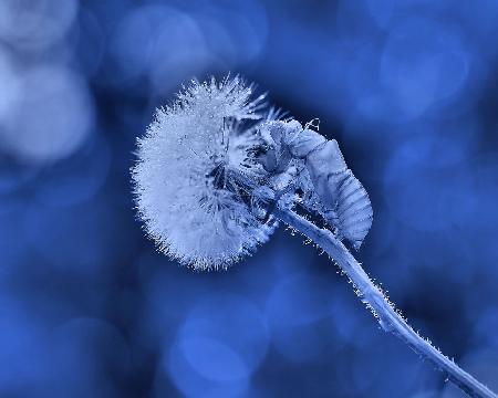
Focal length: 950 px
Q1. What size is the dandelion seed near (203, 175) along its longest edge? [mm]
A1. About 26 mm.

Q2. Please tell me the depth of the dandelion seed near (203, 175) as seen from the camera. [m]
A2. About 0.129 m.

